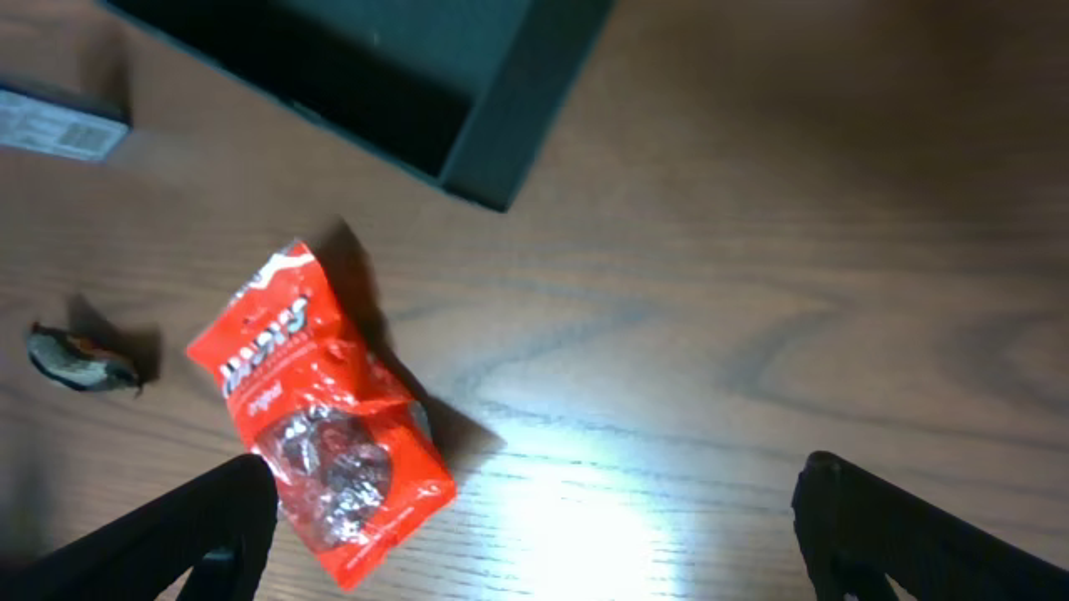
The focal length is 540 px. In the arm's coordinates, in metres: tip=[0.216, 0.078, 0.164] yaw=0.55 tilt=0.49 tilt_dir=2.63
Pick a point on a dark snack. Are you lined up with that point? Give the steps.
Dark snack: pixel (75, 364)
Going straight down, the gripper lands at: (621, 366)
Gap right in the picture ≈ -0.321 m
Gap up in the picture ≈ -0.009 m
Picture right, in the arm's axes = (cos(yaw), sin(yaw)) = (cos(0.55), sin(0.55)) = (0.853, 0.523)
Picture up, in the arm's axes = (-sin(yaw), cos(yaw)) = (-0.523, 0.853)
Move = gap right · picture right + gap up · picture up = -0.321 · (0.853, 0.523) + (-0.009) · (-0.523, 0.853) = (-0.269, -0.176) m
Goal = tip + move = (0.216, 0.078) + (-0.269, -0.176) = (-0.053, -0.098) m
Length of the move = √((-0.269)² + (-0.176)²) = 0.321 m
Lined up (within 0.02 m)? 0.321 ≥ 0.02, so no
